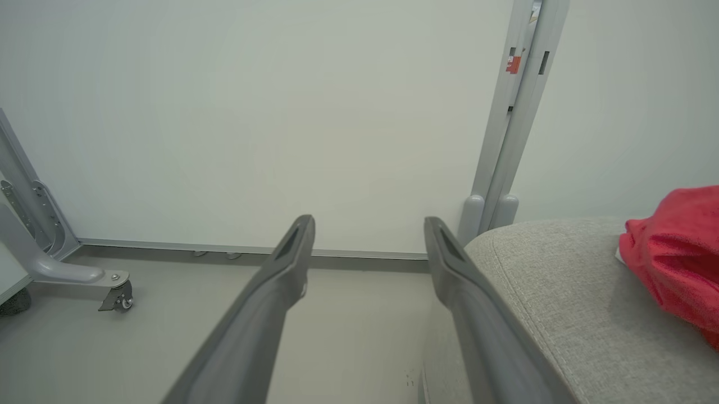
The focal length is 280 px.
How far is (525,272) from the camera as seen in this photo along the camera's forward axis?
0.239 metres

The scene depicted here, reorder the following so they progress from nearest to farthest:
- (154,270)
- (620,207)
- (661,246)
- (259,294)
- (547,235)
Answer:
(259,294) → (661,246) → (547,235) → (620,207) → (154,270)

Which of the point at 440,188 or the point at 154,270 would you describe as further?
the point at 154,270

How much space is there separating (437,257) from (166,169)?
0.650m

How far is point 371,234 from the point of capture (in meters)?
0.621

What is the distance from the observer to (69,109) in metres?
0.505

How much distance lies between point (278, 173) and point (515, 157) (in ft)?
1.529

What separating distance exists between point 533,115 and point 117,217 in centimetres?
91.5

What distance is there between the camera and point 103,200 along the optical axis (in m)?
0.608

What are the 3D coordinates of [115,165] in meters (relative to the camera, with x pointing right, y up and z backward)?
(-0.521, 0.118, -0.562)

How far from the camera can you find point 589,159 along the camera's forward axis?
513 mm

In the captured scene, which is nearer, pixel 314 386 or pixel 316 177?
pixel 314 386

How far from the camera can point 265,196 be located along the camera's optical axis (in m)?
0.582

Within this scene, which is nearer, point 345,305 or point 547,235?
point 547,235

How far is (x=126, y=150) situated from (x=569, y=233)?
756 millimetres

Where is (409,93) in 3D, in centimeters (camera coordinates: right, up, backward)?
(8.4, 22.2, -47.1)

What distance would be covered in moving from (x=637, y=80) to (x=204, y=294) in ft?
3.125

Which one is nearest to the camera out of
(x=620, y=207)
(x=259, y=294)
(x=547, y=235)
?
(x=259, y=294)

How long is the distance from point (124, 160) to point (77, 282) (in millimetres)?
286

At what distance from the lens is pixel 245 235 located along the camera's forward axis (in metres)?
0.638

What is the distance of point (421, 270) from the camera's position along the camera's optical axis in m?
0.720

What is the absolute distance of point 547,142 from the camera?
0.503 m

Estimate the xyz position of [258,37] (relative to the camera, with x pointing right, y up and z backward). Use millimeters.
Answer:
(-165, 299, -437)
